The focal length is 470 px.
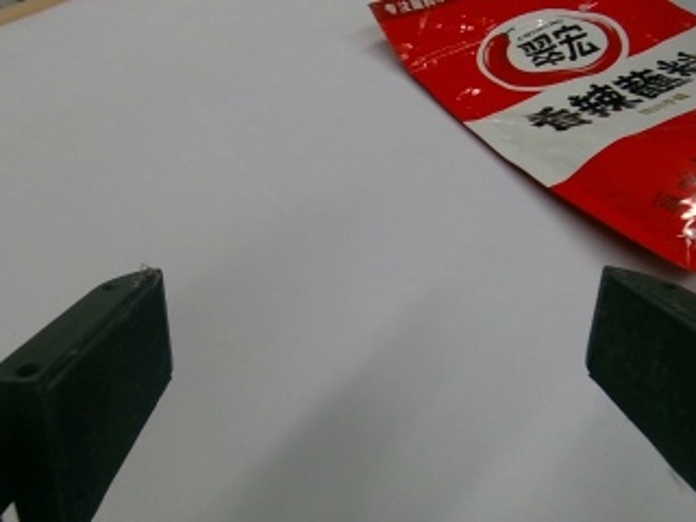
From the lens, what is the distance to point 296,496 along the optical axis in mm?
136

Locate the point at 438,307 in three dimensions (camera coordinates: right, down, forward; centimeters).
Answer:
(3.3, 1.7, 17.4)

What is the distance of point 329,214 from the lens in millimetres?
204

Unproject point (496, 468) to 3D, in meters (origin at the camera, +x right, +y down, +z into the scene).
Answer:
(0.044, 0.061, 0.140)

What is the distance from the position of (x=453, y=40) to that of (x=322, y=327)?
195 millimetres

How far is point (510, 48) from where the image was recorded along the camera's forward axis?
0.27m

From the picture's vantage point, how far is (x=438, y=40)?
27.2cm

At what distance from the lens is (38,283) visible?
7.32 inches

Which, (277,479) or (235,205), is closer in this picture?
(277,479)

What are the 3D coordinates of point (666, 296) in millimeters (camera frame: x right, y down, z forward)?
(54, 6, 81)

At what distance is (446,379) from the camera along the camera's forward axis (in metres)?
0.16

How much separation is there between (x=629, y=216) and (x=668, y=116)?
6.5 cm

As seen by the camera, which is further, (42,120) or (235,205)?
(42,120)

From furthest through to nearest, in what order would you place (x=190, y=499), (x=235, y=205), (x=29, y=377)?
1. (x=235, y=205)
2. (x=190, y=499)
3. (x=29, y=377)

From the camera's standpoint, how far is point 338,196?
0.688ft

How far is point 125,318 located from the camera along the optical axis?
0.245 ft

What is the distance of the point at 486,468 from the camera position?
0.14 m

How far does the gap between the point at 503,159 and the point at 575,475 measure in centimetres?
13.6

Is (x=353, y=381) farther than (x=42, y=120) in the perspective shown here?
No

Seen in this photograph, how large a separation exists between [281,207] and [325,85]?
9.4 cm

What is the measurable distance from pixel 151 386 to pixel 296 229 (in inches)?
4.75

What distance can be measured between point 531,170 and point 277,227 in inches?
4.45

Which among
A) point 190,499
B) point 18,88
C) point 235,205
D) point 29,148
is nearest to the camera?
point 190,499
